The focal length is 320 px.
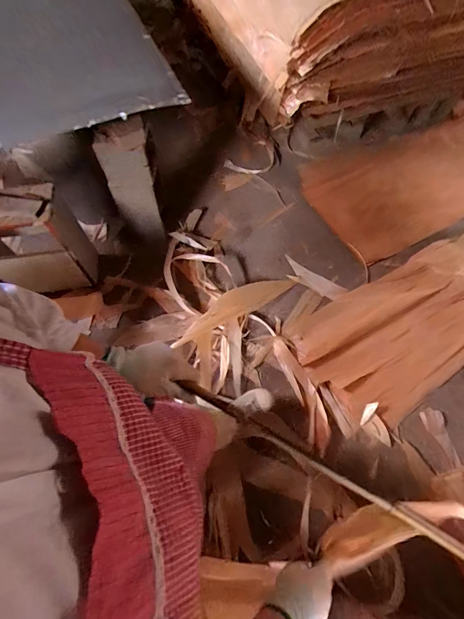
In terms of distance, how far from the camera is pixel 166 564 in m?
0.264

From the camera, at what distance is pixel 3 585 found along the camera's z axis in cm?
17.8

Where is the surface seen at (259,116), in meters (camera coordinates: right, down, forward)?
(0.177, -1.252, 2.079)

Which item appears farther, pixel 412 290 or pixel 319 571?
pixel 412 290

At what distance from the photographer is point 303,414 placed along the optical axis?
1370 mm

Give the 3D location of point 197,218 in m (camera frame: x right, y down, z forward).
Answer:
(-0.216, -0.579, 2.033)

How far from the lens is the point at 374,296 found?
1556 millimetres

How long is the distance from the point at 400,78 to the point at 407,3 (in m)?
0.468

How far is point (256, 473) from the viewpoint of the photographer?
1224 mm

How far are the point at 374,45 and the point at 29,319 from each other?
2.012 meters

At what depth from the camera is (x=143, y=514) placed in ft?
0.878

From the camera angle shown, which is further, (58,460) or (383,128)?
(383,128)

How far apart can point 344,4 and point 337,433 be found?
182.6 centimetres

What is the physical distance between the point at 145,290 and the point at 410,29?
1.893 metres

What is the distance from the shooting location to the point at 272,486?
120.4 centimetres

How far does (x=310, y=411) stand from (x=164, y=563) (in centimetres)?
119.6

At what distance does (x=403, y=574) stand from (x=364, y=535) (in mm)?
810

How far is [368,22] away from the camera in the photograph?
145.3cm

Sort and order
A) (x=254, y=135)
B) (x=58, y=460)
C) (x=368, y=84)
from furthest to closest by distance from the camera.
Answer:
(x=254, y=135) → (x=368, y=84) → (x=58, y=460)

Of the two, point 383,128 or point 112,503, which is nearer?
point 112,503

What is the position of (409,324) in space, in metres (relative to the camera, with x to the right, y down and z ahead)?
(0.853, 0.073, 1.544)

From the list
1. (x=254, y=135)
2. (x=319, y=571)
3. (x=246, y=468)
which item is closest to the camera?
(x=319, y=571)

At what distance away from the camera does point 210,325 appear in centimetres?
146.7
